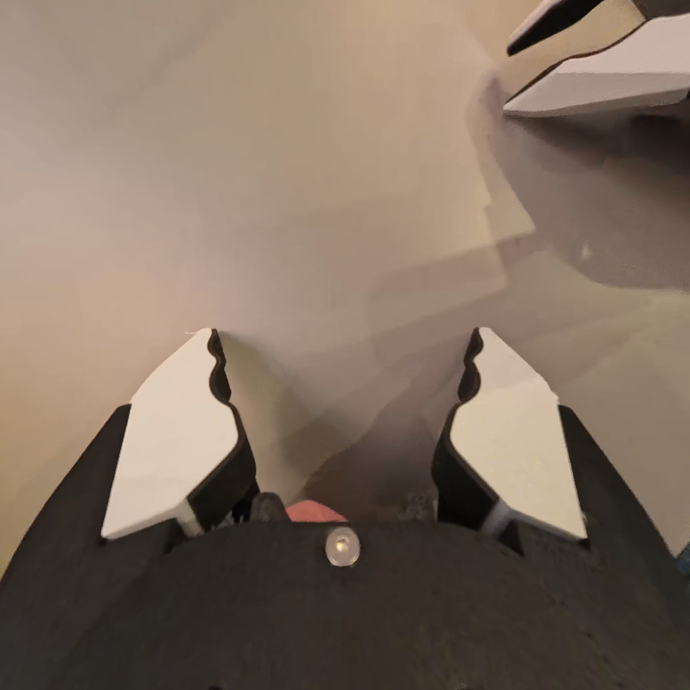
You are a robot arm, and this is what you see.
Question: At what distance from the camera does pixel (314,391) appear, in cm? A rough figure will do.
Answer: about 14 cm

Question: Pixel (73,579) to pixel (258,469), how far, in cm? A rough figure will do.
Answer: about 9 cm

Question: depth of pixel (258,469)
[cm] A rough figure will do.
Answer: about 13 cm

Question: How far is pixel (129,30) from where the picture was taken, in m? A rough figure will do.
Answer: about 0.15 m

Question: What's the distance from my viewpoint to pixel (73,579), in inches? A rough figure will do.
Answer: about 2 in

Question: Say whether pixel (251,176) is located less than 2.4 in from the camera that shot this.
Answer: nope

